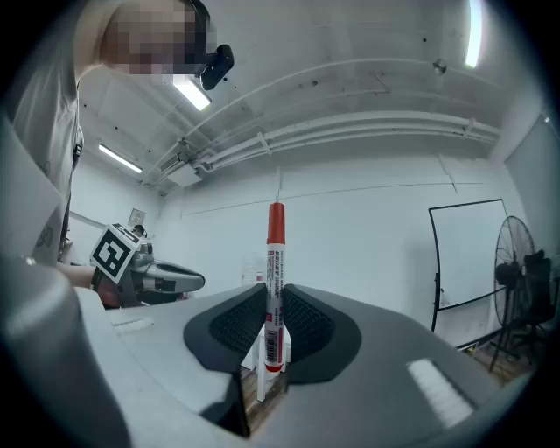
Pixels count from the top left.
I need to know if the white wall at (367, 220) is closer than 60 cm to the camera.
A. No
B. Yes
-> A
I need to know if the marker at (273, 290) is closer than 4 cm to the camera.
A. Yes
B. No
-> B
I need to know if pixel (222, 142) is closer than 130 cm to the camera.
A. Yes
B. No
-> B
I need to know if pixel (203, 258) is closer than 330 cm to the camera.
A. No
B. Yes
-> B
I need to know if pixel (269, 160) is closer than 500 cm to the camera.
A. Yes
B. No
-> A
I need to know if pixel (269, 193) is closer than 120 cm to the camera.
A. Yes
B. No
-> B
